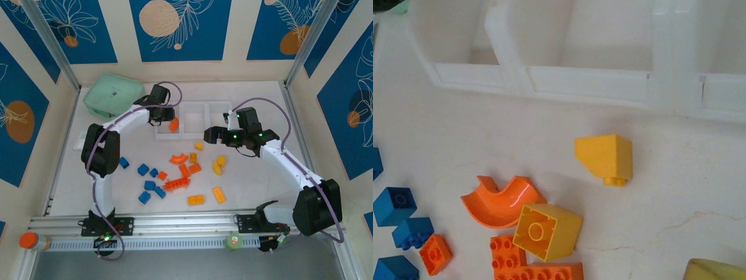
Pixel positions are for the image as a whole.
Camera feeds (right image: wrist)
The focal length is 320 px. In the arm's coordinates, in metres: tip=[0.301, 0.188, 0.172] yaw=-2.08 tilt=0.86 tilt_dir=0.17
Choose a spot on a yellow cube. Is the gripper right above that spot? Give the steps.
Yellow cube: pixel (547, 232)
Where the gripper would land: (660, 238)
Gap right in the picture ≈ -0.067 m
Gap up in the picture ≈ 0.004 m
Picture right, in the arm's axes = (cos(yaw), sin(yaw)) = (cos(-2.08), sin(-2.08)) = (-0.487, -0.873)
Picture up, in the arm's axes = (-sin(yaw), cos(yaw)) = (0.873, -0.487)
Move = gap right × picture right + gap up × picture up = -0.067 × (-0.487, -0.873) + 0.004 × (0.873, -0.487) = (0.036, 0.057) m
Goal = tip + move = (0.301, 0.188) + (0.036, 0.057) = (0.337, 0.245) m
Length of the move = √(0.036² + 0.057²) = 0.067 m
Lined up (within 0.02 m)? 0.067 ≥ 0.02, so no
